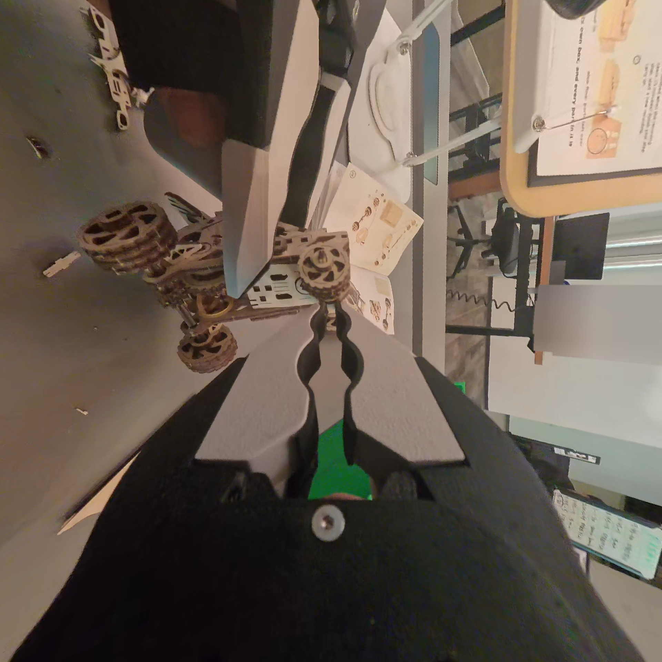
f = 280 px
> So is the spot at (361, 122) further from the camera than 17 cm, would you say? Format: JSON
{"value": true}
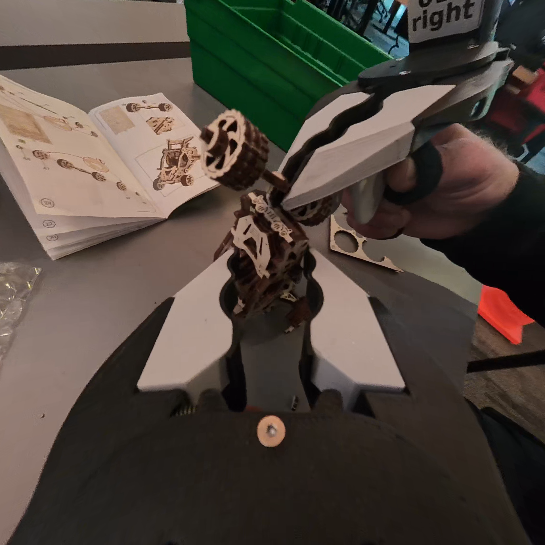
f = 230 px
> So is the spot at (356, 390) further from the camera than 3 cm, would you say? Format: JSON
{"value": true}
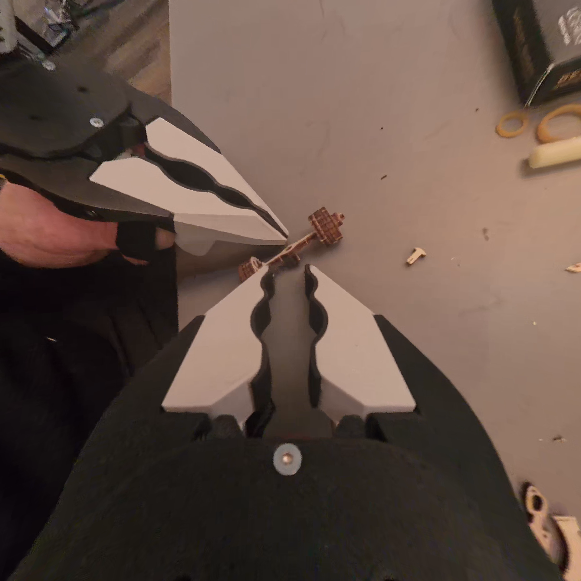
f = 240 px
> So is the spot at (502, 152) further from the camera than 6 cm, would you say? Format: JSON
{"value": true}
